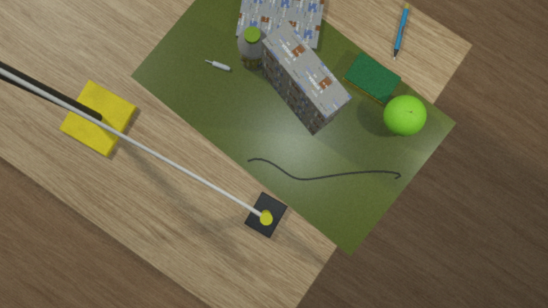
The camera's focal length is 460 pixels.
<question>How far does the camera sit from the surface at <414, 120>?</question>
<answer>about 902 mm</answer>
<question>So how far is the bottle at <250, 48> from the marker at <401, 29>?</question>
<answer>about 342 mm</answer>
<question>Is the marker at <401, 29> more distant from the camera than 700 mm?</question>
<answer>yes</answer>
